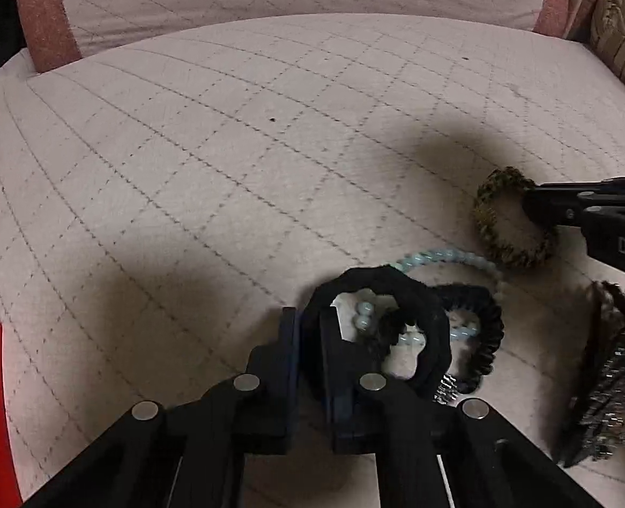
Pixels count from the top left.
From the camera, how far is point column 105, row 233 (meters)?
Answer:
0.139m
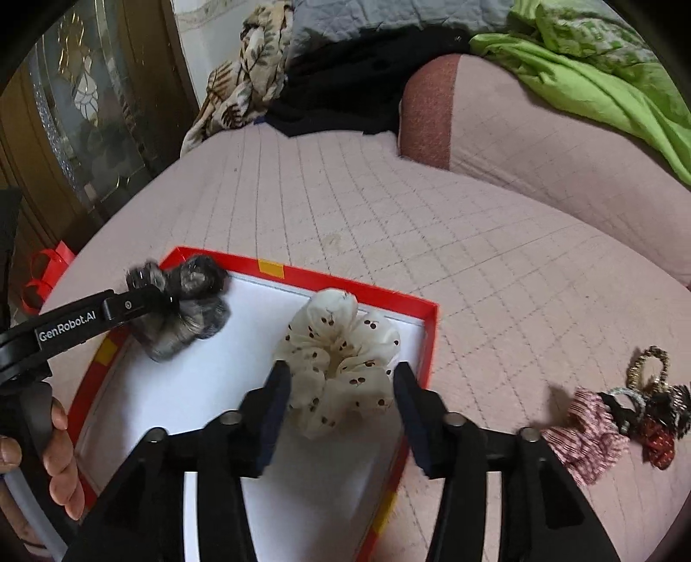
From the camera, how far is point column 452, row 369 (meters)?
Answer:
0.174m
